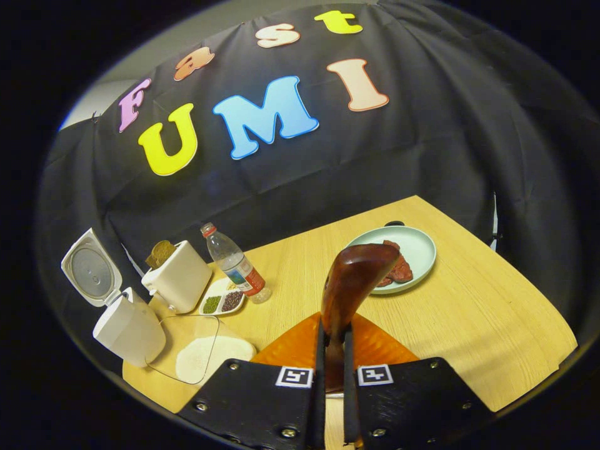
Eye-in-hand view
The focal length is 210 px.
less depth (the spot at (181, 332) vs the spot at (242, 200)) = the spot at (181, 332)
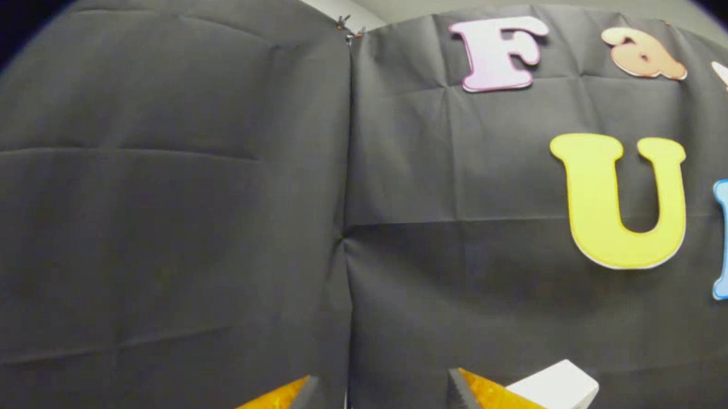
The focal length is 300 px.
less depth (the spot at (408, 178) vs the spot at (536, 366)) = the spot at (536, 366)
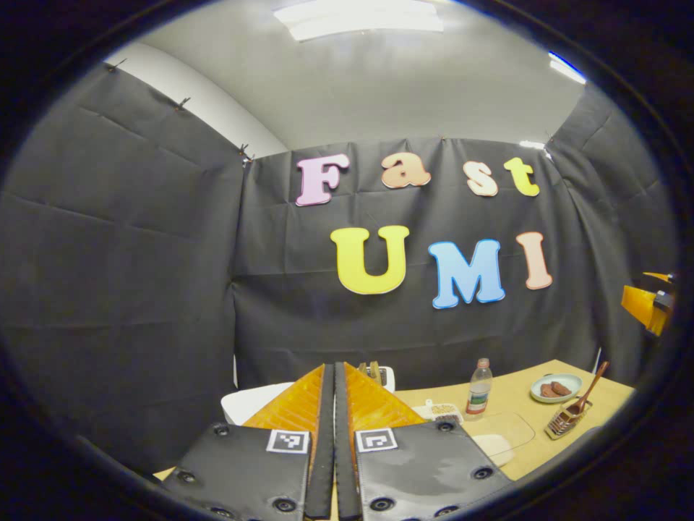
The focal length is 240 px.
less depth (the spot at (140, 242) vs the spot at (326, 153)) = the spot at (140, 242)
